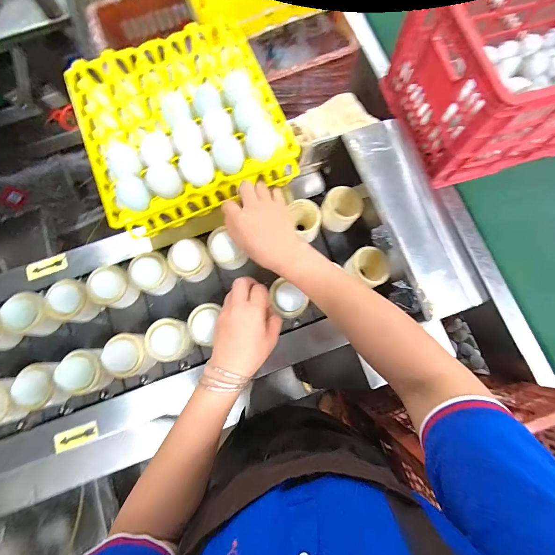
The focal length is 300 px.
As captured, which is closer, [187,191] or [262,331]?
[262,331]

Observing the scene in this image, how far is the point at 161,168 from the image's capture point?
0.427m

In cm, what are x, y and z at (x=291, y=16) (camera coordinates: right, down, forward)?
(2.7, -49.5, 57.3)

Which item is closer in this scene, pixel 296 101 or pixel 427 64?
pixel 427 64

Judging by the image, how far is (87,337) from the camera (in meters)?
0.500

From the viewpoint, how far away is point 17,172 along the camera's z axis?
1.385 m

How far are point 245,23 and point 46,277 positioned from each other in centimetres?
55.8

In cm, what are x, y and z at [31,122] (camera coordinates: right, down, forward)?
(-103.8, -65.0, 128.3)

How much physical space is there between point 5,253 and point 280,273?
1.350m

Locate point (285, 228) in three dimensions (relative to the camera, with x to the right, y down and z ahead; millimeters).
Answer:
(11, -64, 396)

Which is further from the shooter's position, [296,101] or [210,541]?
[296,101]

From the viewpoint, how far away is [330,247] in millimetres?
511

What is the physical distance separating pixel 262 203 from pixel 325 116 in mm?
238

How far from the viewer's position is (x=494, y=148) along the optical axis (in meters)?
0.592

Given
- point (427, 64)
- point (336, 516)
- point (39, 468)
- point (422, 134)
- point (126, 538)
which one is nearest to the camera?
point (336, 516)

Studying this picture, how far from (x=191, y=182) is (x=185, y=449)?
1.126 feet

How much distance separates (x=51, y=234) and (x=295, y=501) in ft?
4.873

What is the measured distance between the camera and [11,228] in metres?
1.194

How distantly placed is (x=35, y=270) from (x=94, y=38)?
474 mm

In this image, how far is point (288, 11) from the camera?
0.562 meters

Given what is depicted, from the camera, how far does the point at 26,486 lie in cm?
68.4

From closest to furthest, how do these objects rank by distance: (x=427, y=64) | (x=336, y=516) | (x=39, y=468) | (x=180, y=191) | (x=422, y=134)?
(x=336, y=516) → (x=180, y=191) → (x=427, y=64) → (x=422, y=134) → (x=39, y=468)

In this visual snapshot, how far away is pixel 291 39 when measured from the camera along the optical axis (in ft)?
2.449
